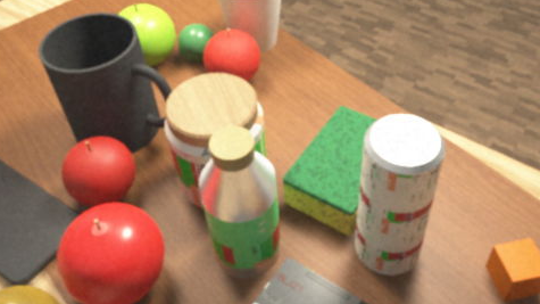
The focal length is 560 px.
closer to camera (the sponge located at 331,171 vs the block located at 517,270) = The block
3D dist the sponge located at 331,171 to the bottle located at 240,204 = 118 mm
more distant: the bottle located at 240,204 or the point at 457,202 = The point at 457,202
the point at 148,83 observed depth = 530 mm
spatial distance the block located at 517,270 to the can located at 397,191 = 125 mm
